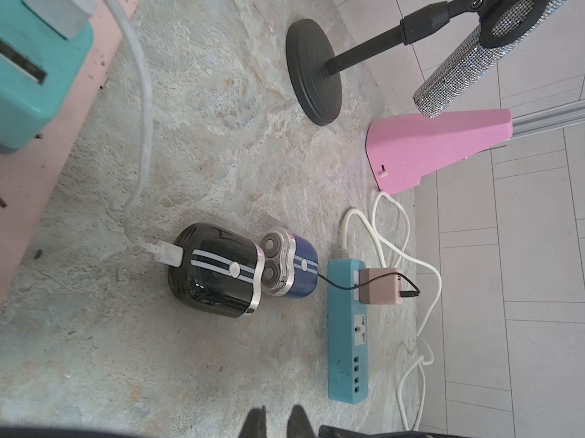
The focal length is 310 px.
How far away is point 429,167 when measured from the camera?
524 mm

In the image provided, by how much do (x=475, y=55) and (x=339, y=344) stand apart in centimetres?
31.7

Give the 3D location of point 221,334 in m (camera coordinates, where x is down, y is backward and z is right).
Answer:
(0.081, -0.220, -0.053)

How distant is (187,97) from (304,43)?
20.4 cm

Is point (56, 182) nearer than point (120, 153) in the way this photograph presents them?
Yes

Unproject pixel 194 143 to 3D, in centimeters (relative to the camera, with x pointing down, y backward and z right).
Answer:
(-4.9, -22.0, -7.1)

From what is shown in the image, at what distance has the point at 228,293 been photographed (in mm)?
198

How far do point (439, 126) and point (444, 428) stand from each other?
0.585 m

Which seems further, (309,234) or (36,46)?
(309,234)

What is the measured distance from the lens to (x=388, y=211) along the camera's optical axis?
60.3cm

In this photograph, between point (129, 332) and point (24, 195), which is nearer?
point (24, 195)

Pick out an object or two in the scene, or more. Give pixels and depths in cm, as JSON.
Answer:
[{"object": "teal adapter", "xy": [2, 64], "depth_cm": 9.3}, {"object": "black shaver", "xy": [214, 269], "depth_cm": 19.3}, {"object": "teal strip", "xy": [346, 335], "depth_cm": 34.5}]

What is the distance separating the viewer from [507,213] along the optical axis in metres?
0.726

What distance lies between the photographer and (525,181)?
72.9 cm

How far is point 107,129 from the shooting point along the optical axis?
169 mm

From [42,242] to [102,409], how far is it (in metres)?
0.085

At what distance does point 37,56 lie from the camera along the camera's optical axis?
0.329 ft

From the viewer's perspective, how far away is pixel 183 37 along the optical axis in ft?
0.731
